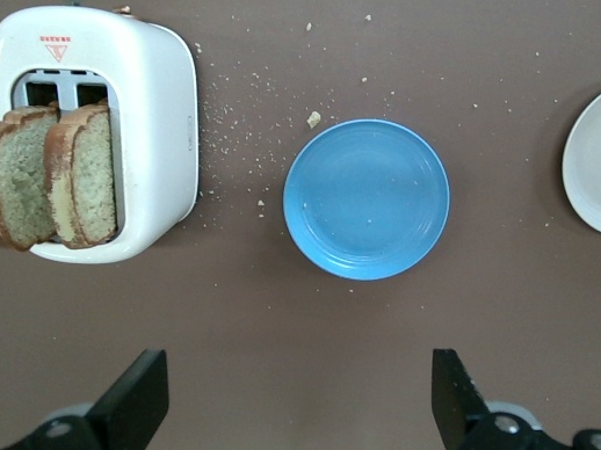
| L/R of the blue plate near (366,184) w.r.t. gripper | right |
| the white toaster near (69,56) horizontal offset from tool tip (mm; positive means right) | -201 |
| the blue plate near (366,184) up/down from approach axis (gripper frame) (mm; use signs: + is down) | -34 |
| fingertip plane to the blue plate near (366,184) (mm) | 391 |
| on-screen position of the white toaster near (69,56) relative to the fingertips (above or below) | above |
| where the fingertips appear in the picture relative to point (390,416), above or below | above |
